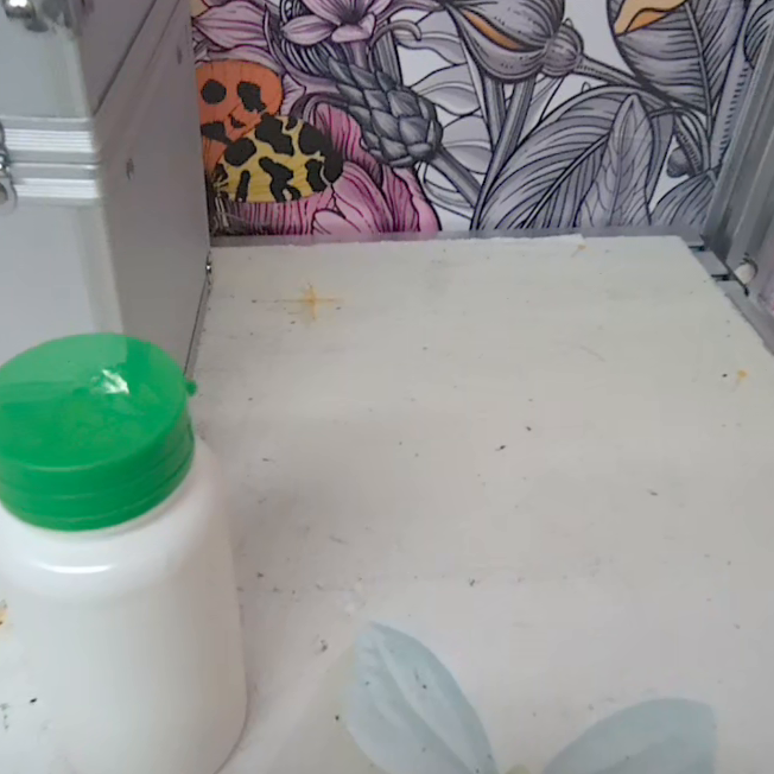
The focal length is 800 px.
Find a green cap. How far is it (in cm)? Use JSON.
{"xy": [82, 432], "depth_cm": 14.7}
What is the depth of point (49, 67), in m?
0.179
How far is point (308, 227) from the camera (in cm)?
45.3
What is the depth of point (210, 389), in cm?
32.8
